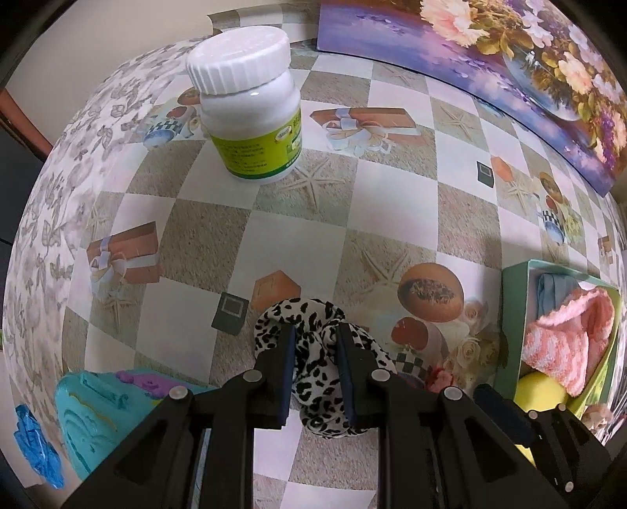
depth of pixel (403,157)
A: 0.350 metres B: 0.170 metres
B
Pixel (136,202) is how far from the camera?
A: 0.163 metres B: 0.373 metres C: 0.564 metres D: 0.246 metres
A
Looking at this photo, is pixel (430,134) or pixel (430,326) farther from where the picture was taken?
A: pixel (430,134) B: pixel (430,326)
A
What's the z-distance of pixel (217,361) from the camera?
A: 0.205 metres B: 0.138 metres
B
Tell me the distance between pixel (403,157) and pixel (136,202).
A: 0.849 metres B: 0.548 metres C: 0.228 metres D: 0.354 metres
C
